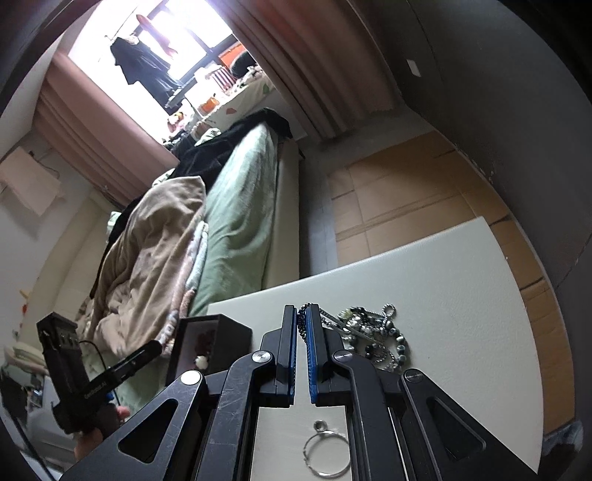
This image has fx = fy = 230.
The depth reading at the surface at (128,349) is 369 mm.
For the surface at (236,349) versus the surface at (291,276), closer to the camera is the surface at (236,349).
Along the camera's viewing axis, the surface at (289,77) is 1040 mm out.
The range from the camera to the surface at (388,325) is 200 mm.
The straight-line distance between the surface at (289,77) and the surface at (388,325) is 1396 mm.
